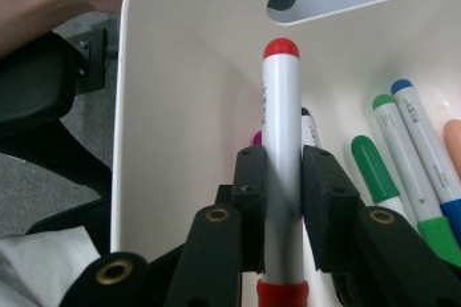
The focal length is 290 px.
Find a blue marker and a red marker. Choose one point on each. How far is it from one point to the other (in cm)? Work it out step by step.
Blue marker: at (457, 209), depth ~ 16.8 cm
Red marker: at (286, 234), depth ~ 8.8 cm
Difference in the image plane ~ 11.0 cm
Depth difference = 16.8 - 8.8 = 8.0 cm
Total distance = sqrt(difference in the image plane**2 + depth difference**2) = sqrt(11.0**2 + 8.0**2) = 13.6 cm
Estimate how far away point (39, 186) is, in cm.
105.0
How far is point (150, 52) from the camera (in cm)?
10.4
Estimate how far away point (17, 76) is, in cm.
25.5
